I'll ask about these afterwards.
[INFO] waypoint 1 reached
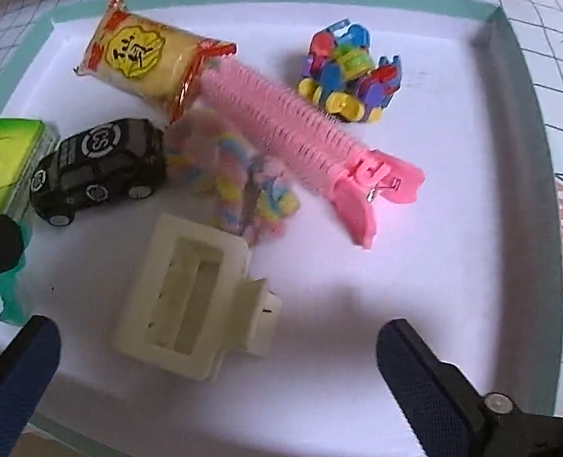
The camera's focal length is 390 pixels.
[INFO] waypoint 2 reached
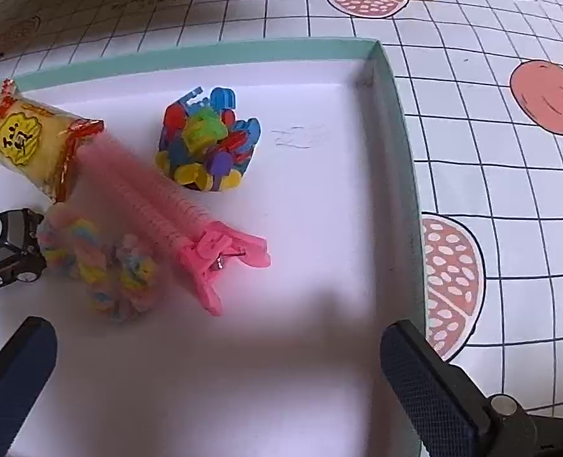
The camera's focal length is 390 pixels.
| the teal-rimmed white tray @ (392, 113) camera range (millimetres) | 170 |
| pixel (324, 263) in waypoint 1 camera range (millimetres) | 155 |
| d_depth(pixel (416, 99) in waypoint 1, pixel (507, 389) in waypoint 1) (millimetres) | 53 |
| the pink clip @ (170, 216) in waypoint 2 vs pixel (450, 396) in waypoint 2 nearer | pixel (450, 396) in waypoint 2 |
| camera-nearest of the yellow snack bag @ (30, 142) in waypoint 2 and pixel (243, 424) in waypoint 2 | pixel (243, 424) in waypoint 2 |
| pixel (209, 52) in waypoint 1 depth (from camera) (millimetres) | 168 |
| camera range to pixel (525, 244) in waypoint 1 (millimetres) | 143 |
